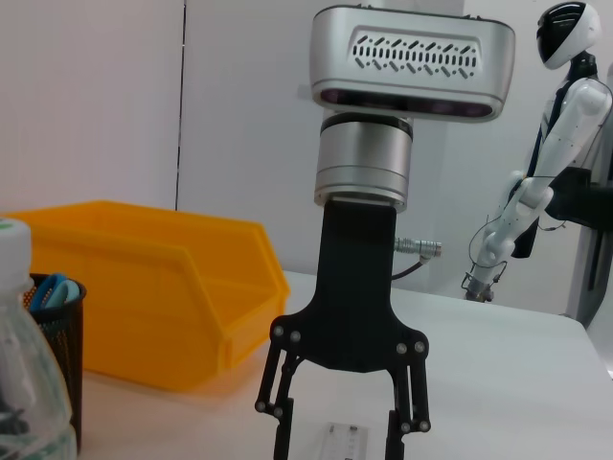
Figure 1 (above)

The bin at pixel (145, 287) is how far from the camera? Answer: 43.5 cm
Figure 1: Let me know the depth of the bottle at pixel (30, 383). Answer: 17.4 cm
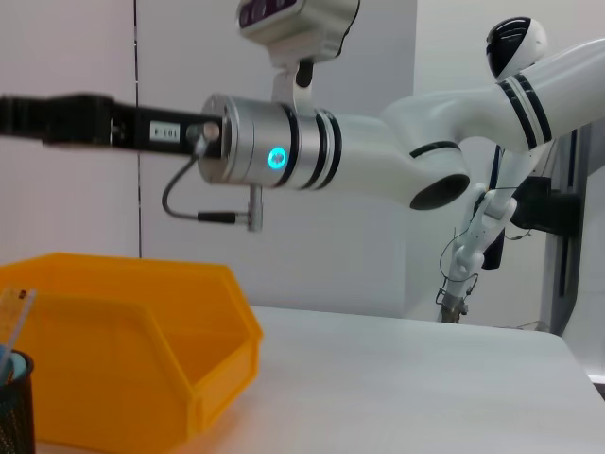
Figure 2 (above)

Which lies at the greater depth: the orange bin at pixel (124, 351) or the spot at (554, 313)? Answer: the spot at (554, 313)
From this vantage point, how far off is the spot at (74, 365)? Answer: 40.6 cm
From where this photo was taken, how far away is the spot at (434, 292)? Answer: 228.6 cm
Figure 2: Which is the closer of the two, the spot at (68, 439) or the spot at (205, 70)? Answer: the spot at (68, 439)
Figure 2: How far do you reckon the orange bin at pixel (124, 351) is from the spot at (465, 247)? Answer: 165.9 cm
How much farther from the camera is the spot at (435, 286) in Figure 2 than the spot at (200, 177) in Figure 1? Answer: 138.5 cm
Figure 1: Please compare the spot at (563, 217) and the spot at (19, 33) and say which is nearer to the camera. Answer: the spot at (19, 33)
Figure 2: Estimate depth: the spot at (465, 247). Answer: 190.6 cm
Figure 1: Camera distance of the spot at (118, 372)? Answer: 46.4 cm
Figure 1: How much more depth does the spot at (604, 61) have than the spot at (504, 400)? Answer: 167.1 cm
